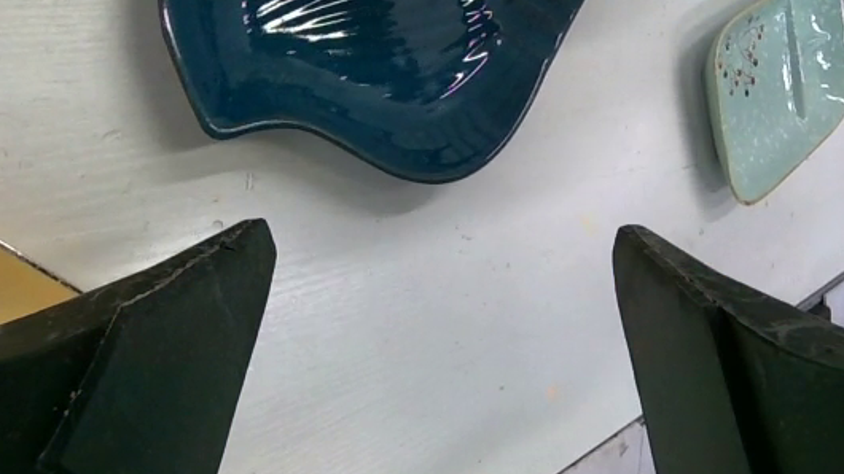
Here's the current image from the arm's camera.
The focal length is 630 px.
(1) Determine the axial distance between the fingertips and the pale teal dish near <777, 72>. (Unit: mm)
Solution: 283
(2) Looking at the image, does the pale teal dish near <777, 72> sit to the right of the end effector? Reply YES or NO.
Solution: YES
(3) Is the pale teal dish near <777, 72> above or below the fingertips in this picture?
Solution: above
